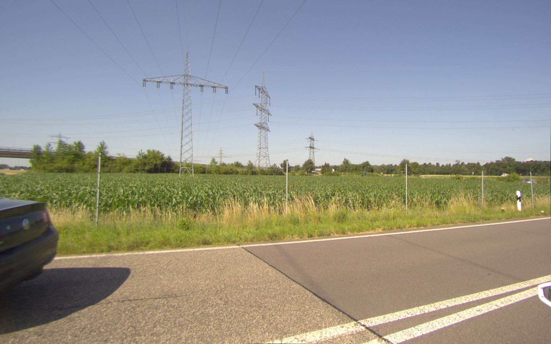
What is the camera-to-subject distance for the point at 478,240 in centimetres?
664

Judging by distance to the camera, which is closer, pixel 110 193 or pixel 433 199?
pixel 110 193

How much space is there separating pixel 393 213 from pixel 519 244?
402cm

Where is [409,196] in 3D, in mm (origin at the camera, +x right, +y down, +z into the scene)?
(6980, 1137, 14975)

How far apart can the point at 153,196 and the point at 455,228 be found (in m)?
10.4

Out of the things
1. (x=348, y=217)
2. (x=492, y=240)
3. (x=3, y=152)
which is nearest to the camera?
(x=492, y=240)

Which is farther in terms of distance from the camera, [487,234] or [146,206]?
[146,206]

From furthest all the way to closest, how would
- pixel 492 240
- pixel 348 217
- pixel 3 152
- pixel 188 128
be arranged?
1. pixel 3 152
2. pixel 188 128
3. pixel 348 217
4. pixel 492 240

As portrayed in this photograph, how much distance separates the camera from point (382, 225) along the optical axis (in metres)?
8.24

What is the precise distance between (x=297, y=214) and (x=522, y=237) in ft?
18.6

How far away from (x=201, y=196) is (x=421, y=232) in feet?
30.4

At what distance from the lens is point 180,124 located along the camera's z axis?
71.4 meters

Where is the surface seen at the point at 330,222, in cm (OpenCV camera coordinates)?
(153, 133, 814)

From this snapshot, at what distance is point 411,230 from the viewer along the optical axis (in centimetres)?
780

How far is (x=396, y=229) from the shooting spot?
784cm

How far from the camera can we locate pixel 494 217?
1075cm

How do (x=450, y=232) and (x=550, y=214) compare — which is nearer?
(x=450, y=232)

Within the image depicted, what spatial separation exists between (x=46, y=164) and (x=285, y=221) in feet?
300

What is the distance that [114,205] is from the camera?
11.7 meters

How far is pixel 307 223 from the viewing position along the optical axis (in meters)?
7.95

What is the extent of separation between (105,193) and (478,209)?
16269 mm

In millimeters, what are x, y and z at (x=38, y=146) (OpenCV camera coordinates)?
(-65851, -7156, 77717)

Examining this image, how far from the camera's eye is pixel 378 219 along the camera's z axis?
8.83m
